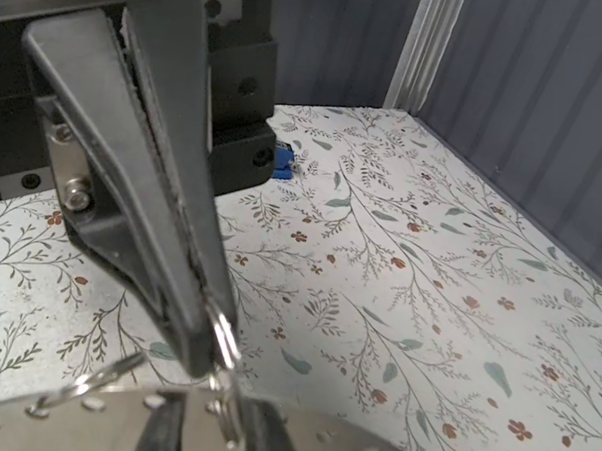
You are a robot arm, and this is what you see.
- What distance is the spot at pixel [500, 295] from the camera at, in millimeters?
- About 577mm
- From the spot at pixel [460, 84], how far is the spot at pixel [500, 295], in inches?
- About 15.5in
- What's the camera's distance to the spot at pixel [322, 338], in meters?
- About 0.459m
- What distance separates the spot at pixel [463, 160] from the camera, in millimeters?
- About 811mm
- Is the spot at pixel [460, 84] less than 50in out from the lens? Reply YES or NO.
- YES
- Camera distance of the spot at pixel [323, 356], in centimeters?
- About 44.5cm
